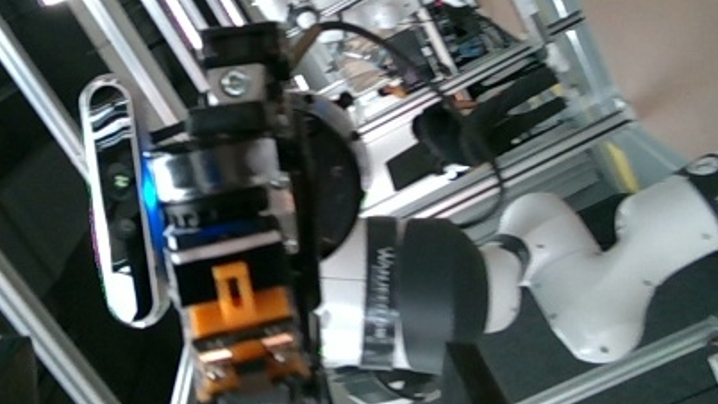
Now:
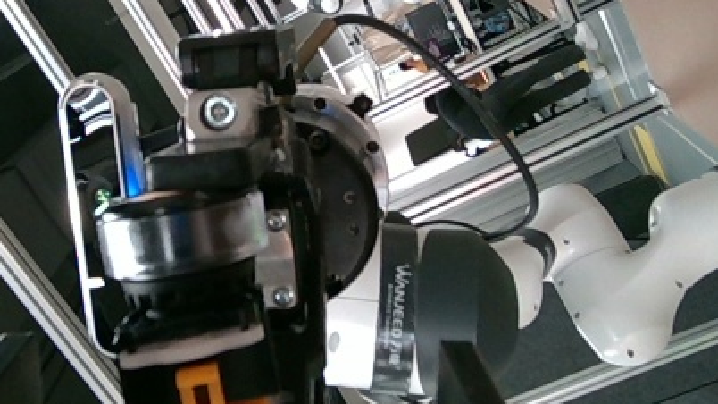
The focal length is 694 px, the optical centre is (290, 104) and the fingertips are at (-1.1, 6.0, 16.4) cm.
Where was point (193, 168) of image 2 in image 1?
[220, 117]
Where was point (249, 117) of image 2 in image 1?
[259, 86]
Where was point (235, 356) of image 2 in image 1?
[259, 254]
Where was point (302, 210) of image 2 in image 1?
[299, 177]
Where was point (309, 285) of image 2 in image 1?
[306, 240]
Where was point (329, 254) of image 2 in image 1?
[321, 219]
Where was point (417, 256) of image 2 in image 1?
[398, 240]
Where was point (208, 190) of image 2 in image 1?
[232, 133]
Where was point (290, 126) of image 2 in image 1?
[289, 102]
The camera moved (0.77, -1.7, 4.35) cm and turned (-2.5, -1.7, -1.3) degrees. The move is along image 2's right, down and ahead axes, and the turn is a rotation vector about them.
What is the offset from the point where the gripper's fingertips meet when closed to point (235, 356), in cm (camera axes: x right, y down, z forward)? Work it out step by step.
Same point in image 1: (259, 254)
Lens distortion: small
Without the rotation = (259, 254) rotated by (2.5, 1.7, 1.3) degrees = (277, 222)
Shift in y = 222 - 356 = -134 px
Pixels from centre = 222 - 104 = 118 px
Depth = (focal length * move down - pixels from centre * move ahead) / shift = (694 * (-1.7) - 118 * 4.35) / (-134) = (-1179.8 - 513.3) / (-134) = -1693.1 / (-134) = 12.6 cm
Right of the camera = (x - centre x) * depth / focal length = (235 - 290) * 12.6 / 694 = -1.0 cm
Down from the camera = (y - centre y) * depth / focal length = (356 - 104) * 12.6 / 694 = 4.6 cm
From the fingertips = (right, down, depth) - fingertips = (-1.0, 4.6, 12.6) - (-1.1, 6.0, 16.4) = (0.1, -1.4, -3.8) cm
If I closed now, would that point be between the fingertips? maybe
